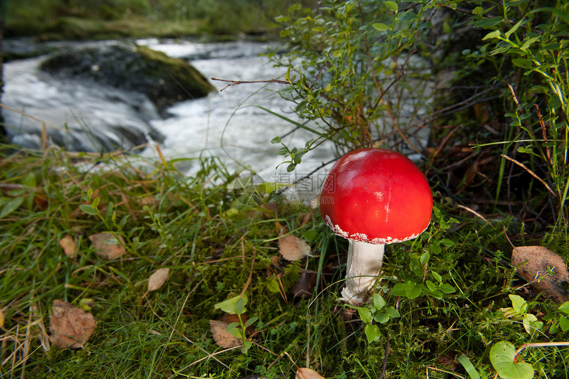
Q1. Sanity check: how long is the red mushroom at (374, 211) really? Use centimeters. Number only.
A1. 12.1

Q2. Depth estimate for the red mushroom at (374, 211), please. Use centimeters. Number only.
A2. 27.7

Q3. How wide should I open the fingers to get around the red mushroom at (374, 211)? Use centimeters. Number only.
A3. 8.6

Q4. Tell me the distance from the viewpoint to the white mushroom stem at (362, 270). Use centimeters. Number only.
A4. 31.7

